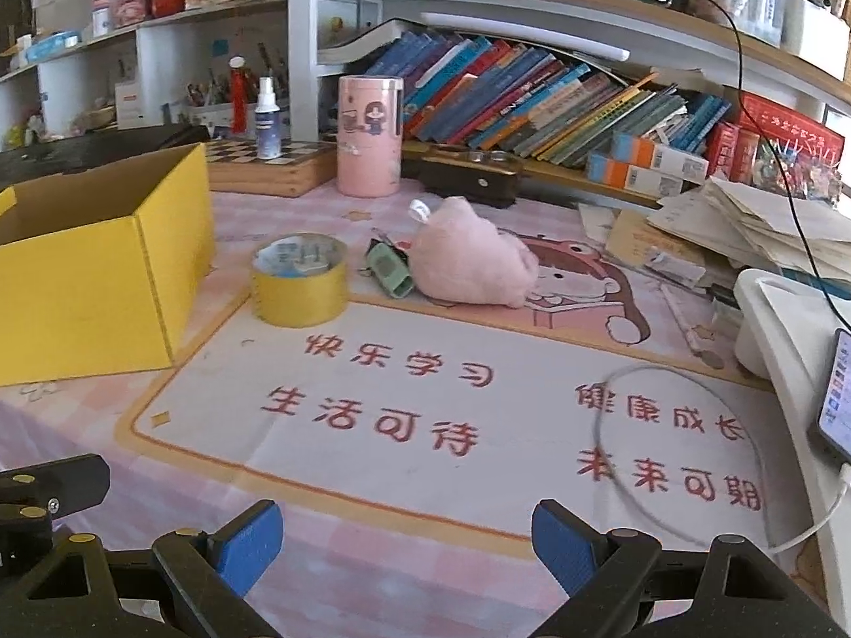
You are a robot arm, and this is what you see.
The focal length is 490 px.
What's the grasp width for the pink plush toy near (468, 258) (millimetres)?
103
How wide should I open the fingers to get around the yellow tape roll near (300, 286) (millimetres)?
74
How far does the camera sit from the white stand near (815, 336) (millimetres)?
287
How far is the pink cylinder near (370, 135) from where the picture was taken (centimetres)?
55.2
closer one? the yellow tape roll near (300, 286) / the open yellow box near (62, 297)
open yellow box
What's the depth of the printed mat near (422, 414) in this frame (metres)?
0.304
